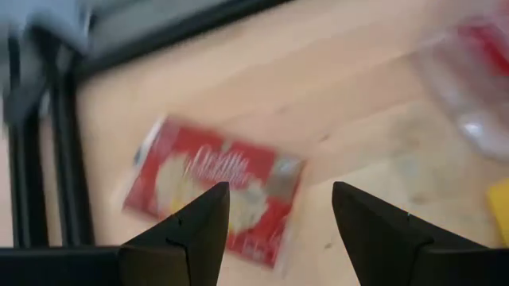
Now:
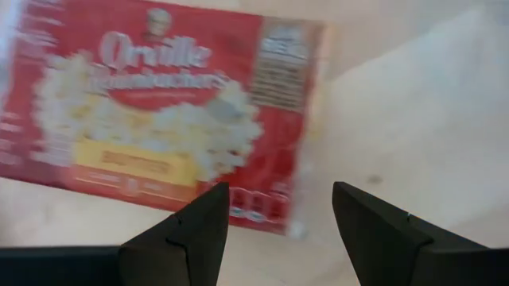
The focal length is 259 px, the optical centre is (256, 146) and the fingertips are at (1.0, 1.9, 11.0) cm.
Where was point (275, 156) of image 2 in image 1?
[274, 223]
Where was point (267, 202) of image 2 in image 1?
[267, 247]
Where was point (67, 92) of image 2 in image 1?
[174, 172]
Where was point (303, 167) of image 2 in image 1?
[290, 231]
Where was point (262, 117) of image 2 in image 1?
[269, 201]
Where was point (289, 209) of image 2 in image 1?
[277, 254]
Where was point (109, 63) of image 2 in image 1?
[198, 161]
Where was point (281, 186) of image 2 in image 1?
[275, 240]
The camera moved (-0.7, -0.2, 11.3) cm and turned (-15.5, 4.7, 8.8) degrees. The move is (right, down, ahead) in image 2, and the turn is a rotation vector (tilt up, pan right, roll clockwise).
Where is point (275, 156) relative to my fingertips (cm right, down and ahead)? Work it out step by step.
Match in image 1: (274, 223)
Lens distortion: small, but there's too little parallax to triangulate reliably
Estimated depth ≈ 11.8 cm
Right of the camera = (x - centre x) × depth / focal length = (275 - 256) × 11.8 / 259 = 0.9 cm
Down from the camera = (y - centre y) × depth / focal length = (156 - 146) × 11.8 / 259 = 0.5 cm
Offset = (right, down, depth) - fingertips = (0.9, 0.5, 11.8) - (1.0, 1.9, 11.0) = (-0.1, -1.4, 0.8) cm
Is that point where the fingertips would close? maybe
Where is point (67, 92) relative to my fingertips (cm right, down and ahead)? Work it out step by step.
Match in image 1: (174, 172)
Lens distortion: small
Without the rotation = (174, 172) rotated by (15.5, -4.7, -8.8) degrees = (149, 116)
Disparity in x = 149 - 67 = 82 px
Pixels from centre = 149 - 256 = -107 px
Depth = (focal length × move right - pixels from centre × move ahead) / disparity = (259 × (-0.7) - (-107) × 11.3) / 82 = (-181.3 - (-1209.1)) / 82 = 1027.8 / 82 = 12.5 cm
Right of the camera ≈ -9.3 cm
Down from the camera ≈ -2.6 cm
Offset = (right, down, depth) - fingertips = (-9.3, -2.6, 12.5) - (1.0, 1.9, 11.0) = (-10.3, -4.5, 1.5) cm
Is that point where the fingertips would close? no
